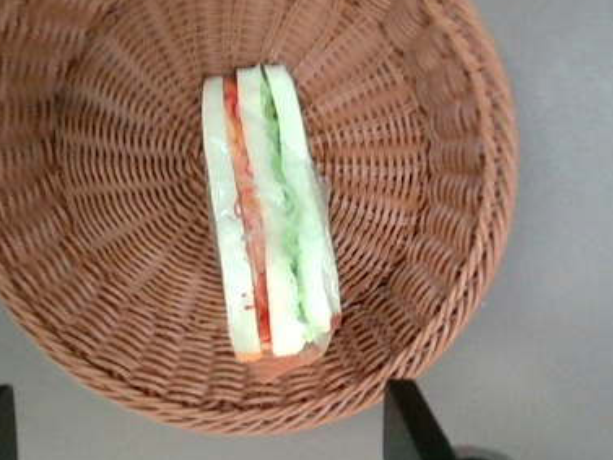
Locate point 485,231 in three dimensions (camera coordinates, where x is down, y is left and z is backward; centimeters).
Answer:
(0.0, -8.7, -30.9)

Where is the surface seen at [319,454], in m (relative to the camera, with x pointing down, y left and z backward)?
(0.144, -0.008, -0.420)

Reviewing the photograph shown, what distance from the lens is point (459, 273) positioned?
32.4 cm

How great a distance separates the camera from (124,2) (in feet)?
1.100

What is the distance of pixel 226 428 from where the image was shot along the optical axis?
0.357m

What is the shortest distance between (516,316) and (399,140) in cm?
12.9

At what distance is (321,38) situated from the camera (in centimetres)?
33.2

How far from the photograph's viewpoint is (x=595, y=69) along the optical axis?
0.338 metres

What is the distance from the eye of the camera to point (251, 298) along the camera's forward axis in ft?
0.972

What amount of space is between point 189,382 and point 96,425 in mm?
105

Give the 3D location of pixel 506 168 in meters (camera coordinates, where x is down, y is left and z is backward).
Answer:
(-0.030, -0.095, -0.302)

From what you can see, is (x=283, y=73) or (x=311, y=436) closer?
(x=283, y=73)

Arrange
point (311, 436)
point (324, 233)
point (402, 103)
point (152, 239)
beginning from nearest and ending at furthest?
point (324, 233)
point (402, 103)
point (152, 239)
point (311, 436)

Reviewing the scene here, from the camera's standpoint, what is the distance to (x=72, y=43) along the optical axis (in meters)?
0.339

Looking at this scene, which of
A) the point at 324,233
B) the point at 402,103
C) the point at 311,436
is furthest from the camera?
the point at 311,436

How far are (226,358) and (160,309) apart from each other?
51 millimetres

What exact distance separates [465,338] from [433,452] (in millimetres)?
281

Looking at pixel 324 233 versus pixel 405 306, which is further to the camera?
pixel 405 306

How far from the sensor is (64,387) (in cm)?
42.4

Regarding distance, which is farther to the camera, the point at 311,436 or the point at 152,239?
the point at 311,436

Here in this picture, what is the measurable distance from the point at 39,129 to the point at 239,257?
15.3cm

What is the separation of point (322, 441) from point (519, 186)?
0.666 ft

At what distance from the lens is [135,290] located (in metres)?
0.387
